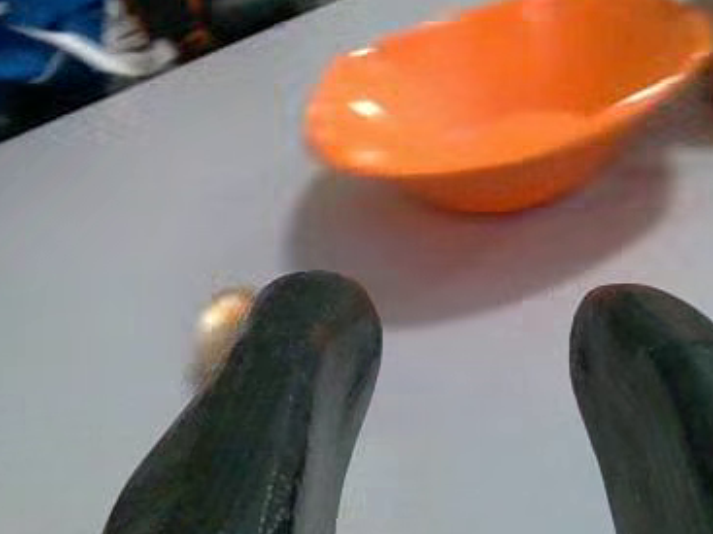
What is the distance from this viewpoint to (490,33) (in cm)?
42.3

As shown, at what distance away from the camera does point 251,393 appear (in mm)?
70

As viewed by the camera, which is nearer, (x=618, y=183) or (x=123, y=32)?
(x=618, y=183)

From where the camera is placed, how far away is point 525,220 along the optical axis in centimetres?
35.3

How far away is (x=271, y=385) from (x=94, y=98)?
85.3 cm

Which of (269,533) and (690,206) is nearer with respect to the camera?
(269,533)

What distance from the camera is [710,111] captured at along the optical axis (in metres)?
0.367

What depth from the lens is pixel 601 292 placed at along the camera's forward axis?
0.098m

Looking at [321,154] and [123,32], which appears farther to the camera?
[123,32]

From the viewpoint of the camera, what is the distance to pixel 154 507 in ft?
0.204

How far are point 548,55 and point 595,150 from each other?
0.412 ft

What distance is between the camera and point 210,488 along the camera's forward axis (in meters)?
0.062

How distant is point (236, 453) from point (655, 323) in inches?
1.77

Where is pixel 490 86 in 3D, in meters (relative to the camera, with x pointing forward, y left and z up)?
(0.420, -0.073, 0.097)

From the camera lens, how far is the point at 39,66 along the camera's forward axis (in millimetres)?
826

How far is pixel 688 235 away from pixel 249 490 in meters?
0.285

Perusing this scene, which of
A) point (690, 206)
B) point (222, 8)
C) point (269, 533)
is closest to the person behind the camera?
point (269, 533)

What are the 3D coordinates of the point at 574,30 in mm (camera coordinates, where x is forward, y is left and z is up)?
(403, -114, 124)

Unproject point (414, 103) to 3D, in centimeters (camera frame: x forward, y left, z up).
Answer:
(41.8, -3.2, 8.7)

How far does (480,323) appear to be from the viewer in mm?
308

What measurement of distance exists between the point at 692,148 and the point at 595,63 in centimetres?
7.1

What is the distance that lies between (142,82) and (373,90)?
49.6 centimetres

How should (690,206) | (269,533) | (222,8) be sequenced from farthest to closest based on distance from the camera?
(222,8) > (690,206) > (269,533)
